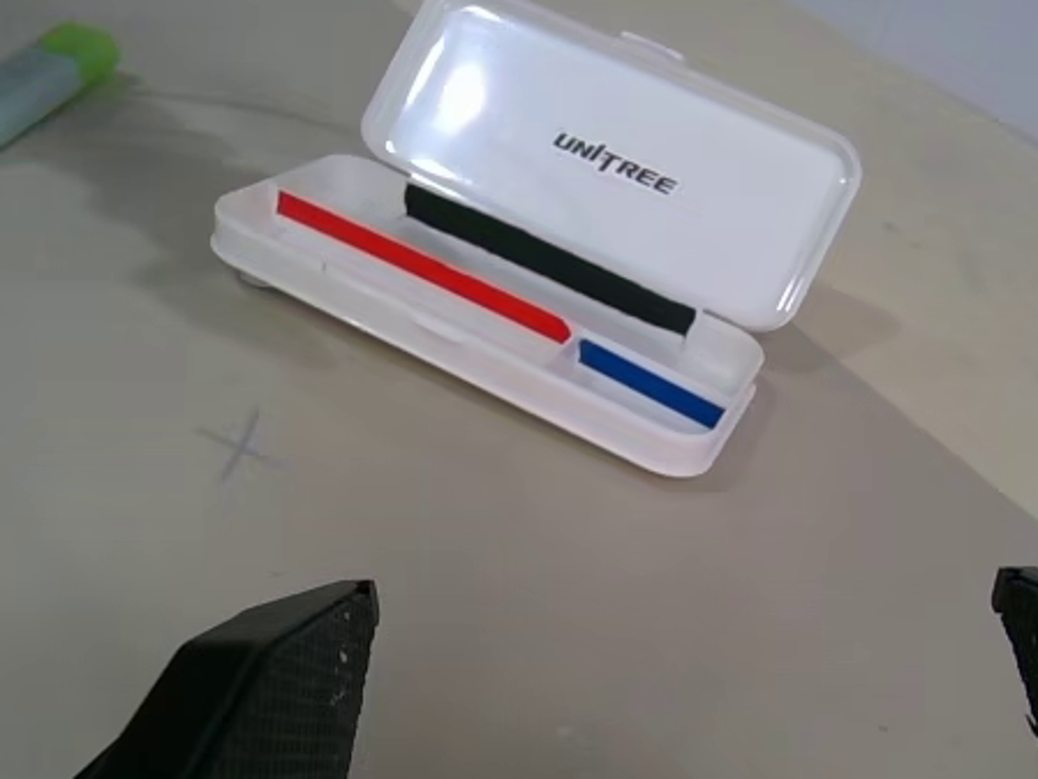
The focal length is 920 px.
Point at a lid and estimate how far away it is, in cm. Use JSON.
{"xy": [703, 193], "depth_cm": 35.8}
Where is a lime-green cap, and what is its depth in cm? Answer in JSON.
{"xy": [86, 45], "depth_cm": 38.0}
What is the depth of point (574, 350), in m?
0.309
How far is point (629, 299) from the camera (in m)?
0.351
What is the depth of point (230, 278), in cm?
31.2
